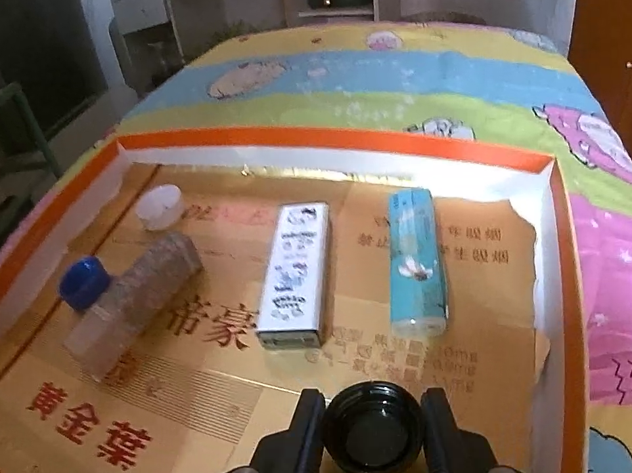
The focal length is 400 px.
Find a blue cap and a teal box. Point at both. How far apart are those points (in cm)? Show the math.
Blue cap: at (84, 284), depth ≈ 17.4 cm
Teal box: at (416, 262), depth ≈ 17.0 cm
Gap in the image plane ≈ 17.2 cm
Depth gap = 17.4 − 17.0 = 0.4 cm
Total distance = √(gap in the image plane² + depth gap²) = √(17.2² + 0.4²) = 17.2 cm
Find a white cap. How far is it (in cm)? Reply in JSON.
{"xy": [161, 206], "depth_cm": 21.1}
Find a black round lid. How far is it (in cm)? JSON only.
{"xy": [373, 439], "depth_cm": 11.3}
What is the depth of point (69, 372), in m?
0.15
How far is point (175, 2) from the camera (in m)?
1.13
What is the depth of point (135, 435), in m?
0.13
